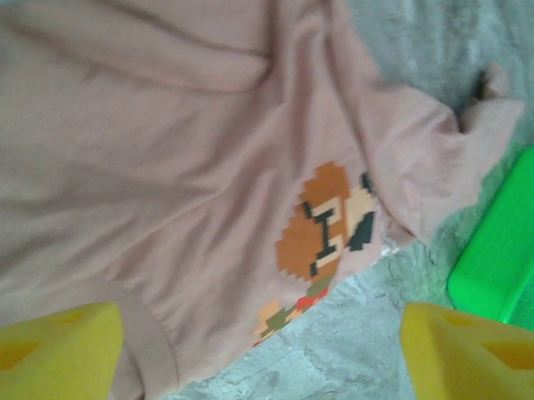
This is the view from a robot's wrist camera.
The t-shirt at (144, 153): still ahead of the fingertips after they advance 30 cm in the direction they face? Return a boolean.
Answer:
False
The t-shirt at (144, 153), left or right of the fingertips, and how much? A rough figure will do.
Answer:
Left by 7 cm
